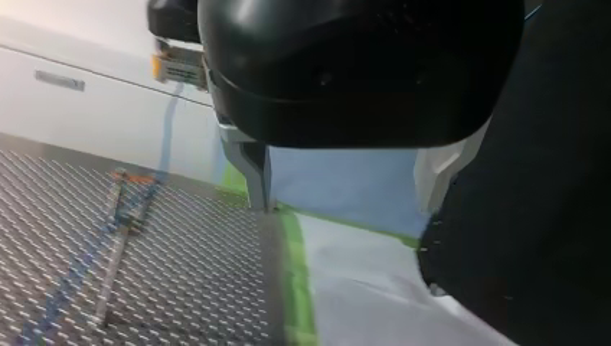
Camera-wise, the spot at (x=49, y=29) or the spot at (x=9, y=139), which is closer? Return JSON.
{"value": "spot at (x=9, y=139)"}
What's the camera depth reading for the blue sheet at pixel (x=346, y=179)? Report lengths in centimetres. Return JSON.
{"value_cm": 107.6}
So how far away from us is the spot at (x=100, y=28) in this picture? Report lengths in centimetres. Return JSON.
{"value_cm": 125.1}
